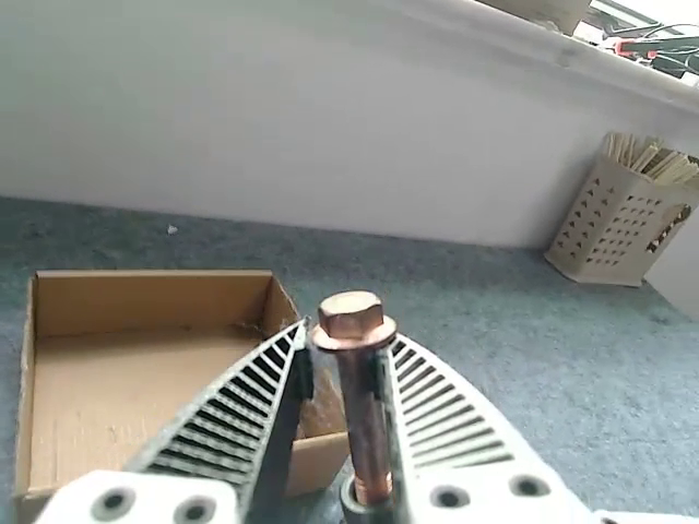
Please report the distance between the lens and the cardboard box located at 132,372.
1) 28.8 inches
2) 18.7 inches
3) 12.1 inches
3) 12.1 inches
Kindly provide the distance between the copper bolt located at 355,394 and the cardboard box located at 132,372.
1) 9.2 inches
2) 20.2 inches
1) 9.2 inches
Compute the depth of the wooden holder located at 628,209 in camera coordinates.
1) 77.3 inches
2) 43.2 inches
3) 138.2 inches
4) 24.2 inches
4) 24.2 inches
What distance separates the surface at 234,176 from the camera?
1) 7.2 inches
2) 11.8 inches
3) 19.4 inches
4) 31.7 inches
3) 19.4 inches
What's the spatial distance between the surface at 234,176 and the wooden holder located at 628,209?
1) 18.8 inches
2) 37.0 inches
1) 18.8 inches
